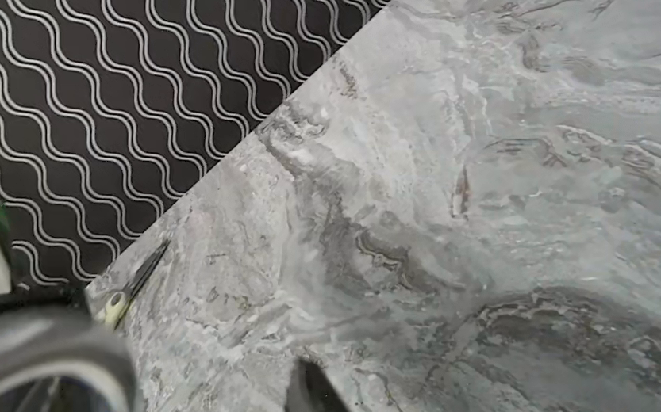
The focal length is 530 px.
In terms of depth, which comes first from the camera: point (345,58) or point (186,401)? Point (186,401).
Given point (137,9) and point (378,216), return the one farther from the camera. Point (137,9).
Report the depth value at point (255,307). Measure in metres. Approximately 0.515 meters.
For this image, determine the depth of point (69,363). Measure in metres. Approximately 0.103 meters.
